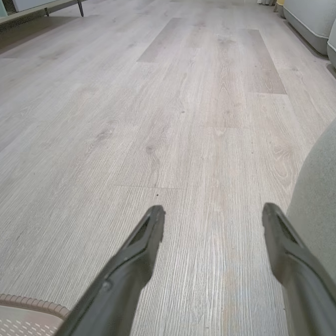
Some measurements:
**point (x=236, y=242) further than 100 centimeters from cam**
no

**Determine whether point (x=286, y=40) is positioned at a distance of less than 290 centimeters from the camera.**
yes

**From the viewpoint of this shot, is point (x=84, y=34) under 300 centimeters away?**
yes

**Point (x=271, y=70) — depth in centimetres? Tell me briefly.**
The camera is 124 centimeters from point (x=271, y=70).

**Looking at this photo, what's the depth of point (x=108, y=130) in centimetres? Tell me briefly.**
88 centimeters from the camera.

**Out of point (x=98, y=125) and point (x=110, y=4), which one is the farther away? Tell me briefly.**
That's point (x=110, y=4).

